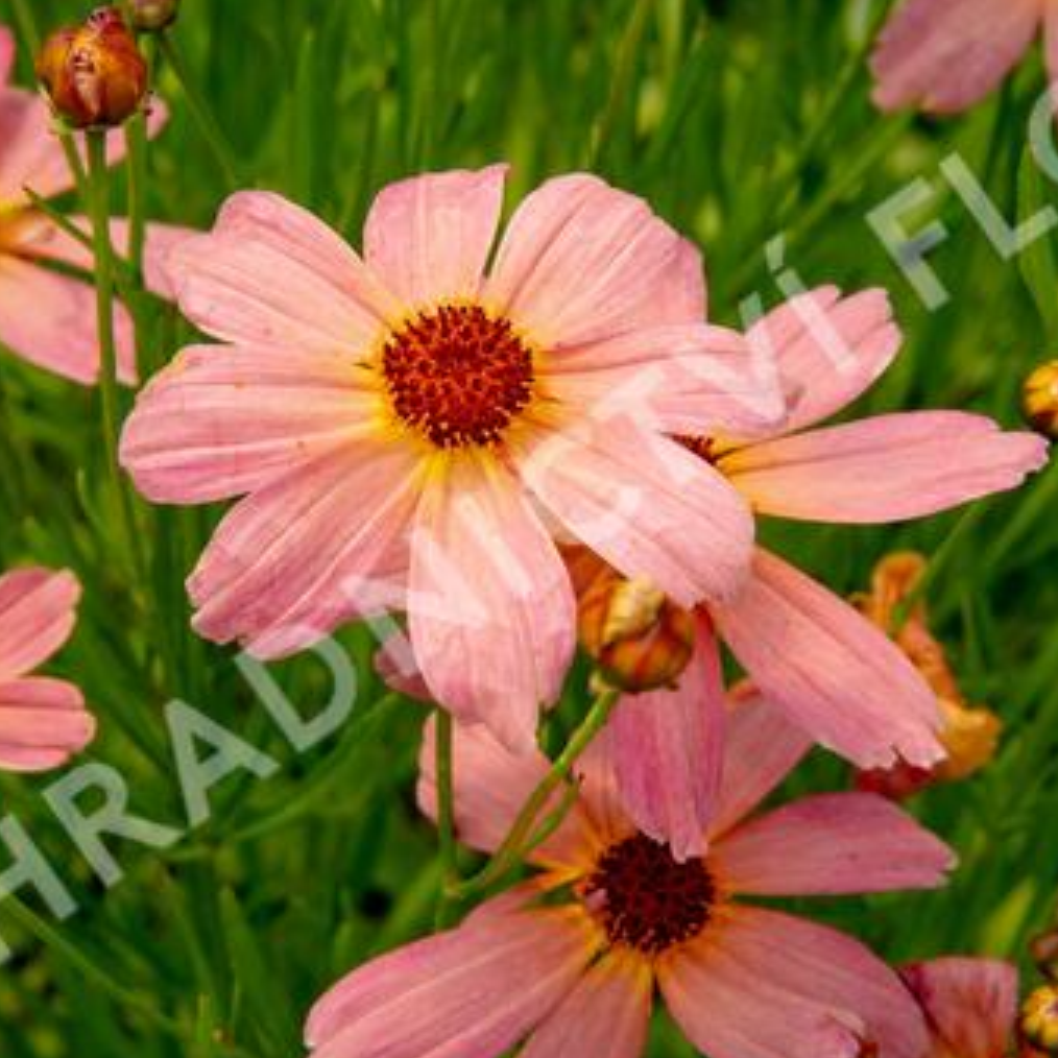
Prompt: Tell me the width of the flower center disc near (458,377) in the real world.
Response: 1.0cm

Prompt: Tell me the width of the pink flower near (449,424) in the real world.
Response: 4.2cm

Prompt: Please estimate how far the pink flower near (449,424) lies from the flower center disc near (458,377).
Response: 0.3cm

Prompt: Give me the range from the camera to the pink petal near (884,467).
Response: 23.2cm

